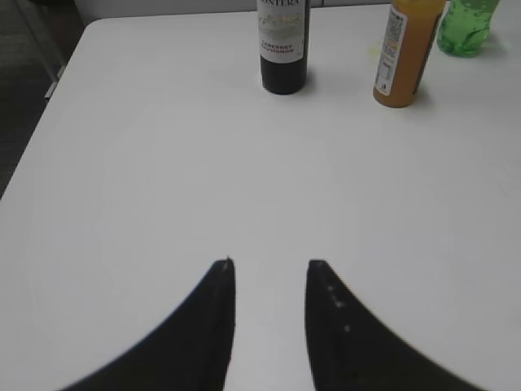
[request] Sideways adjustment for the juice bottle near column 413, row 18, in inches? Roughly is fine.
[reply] 6 inches to the right
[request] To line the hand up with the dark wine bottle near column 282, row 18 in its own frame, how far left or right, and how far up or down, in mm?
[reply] 17 millimetres to the right, 88 millimetres up
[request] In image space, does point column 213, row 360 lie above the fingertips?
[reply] no
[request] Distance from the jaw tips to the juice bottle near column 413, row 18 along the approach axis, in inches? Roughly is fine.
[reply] 13 inches
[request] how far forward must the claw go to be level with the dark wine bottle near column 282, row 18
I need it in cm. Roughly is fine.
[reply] 37 centimetres
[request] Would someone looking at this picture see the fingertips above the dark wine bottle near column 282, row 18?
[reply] no
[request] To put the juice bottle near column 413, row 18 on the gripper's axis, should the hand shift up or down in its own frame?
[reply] up
